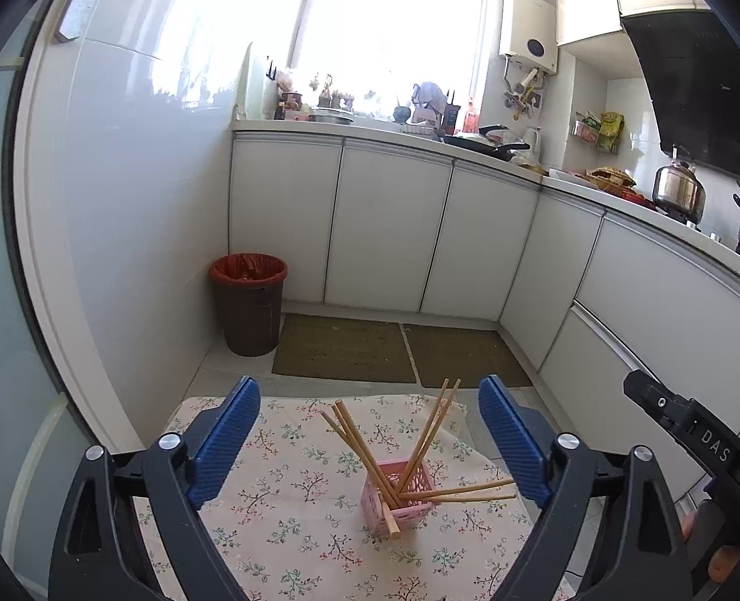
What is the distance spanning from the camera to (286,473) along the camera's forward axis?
15.25 inches

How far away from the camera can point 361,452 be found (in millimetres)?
299

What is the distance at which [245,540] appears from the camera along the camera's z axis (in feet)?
0.898

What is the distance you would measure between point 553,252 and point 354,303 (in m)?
0.817

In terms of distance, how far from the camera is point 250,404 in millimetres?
96

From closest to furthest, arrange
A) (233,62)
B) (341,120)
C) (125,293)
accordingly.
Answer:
(125,293)
(233,62)
(341,120)

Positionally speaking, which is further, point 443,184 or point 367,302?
point 367,302

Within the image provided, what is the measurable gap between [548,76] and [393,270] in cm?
151.8

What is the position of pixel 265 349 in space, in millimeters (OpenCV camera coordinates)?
(-369, 172, 1005)

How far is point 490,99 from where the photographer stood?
1307mm

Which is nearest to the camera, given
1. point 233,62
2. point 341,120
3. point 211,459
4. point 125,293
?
point 211,459

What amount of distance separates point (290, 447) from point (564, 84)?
1932 millimetres

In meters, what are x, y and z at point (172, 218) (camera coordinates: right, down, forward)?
(-0.489, -0.204, 0.609)

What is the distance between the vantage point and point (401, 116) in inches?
54.33

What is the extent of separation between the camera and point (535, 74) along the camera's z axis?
44.34 inches

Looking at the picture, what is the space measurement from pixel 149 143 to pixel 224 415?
64.6 cm

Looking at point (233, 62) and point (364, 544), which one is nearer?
point (364, 544)

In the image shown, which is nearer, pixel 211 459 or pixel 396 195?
pixel 211 459

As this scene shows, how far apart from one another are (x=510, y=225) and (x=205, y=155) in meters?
1.131

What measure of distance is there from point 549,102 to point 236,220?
174.9 centimetres

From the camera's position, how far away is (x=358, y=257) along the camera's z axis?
1.133 m

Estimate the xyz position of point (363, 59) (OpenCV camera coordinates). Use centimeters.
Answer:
(-3.5, -134.0, 127.0)

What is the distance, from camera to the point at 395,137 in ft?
3.005
